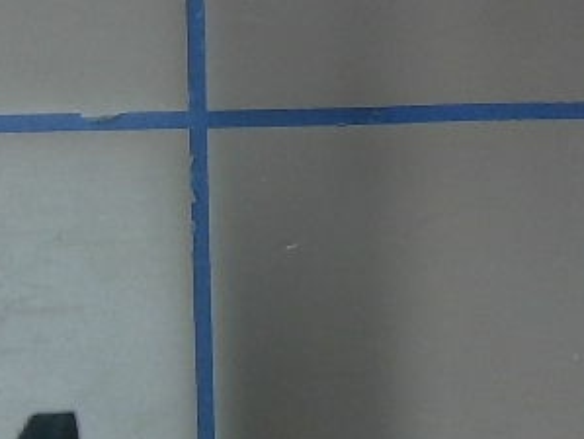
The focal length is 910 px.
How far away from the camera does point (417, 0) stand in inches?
20.15

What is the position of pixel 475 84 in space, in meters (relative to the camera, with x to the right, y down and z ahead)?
(0.105, -0.077, 0.521)

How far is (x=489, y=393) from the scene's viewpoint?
0.55 metres

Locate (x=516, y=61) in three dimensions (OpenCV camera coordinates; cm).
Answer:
(12.8, -9.0, 52.2)

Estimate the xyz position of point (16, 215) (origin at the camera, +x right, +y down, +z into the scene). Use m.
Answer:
(-0.153, -0.002, 0.508)

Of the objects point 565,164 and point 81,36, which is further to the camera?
point 565,164

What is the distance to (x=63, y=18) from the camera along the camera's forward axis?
19.51 inches

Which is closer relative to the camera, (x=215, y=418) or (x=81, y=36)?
(x=81, y=36)

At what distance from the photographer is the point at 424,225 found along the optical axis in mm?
530

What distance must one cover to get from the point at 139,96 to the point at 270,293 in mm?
134

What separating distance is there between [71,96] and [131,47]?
43 mm

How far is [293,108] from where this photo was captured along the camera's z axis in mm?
514

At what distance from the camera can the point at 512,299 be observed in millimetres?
541

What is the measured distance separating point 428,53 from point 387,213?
94 mm

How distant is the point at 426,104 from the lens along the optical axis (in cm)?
52.0

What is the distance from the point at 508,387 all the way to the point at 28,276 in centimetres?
28.8

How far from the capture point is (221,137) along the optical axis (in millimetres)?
512

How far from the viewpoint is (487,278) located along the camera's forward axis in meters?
0.54

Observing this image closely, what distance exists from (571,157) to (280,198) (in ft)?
0.56

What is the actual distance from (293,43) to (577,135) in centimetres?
17.3
